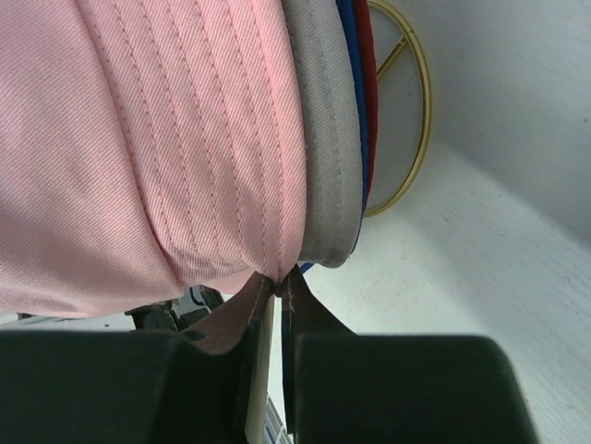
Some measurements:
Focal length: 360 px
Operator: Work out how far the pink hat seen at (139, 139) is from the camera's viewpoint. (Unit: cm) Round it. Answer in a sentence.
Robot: The pink hat seen at (139, 139) sits about 11 cm away.
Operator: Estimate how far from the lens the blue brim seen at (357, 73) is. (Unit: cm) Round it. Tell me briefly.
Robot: 11 cm.
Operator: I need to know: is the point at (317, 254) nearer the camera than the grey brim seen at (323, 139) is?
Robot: no
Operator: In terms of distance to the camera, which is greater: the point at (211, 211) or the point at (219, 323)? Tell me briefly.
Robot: The point at (211, 211).
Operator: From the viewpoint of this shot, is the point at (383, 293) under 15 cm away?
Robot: no
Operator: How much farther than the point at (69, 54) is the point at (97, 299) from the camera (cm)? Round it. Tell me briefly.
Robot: Roughly 3 cm farther from the camera.
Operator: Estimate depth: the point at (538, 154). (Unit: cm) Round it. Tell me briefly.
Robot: Close to 15 cm.
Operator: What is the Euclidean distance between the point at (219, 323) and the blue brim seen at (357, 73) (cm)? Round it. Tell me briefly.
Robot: Estimated: 8 cm.
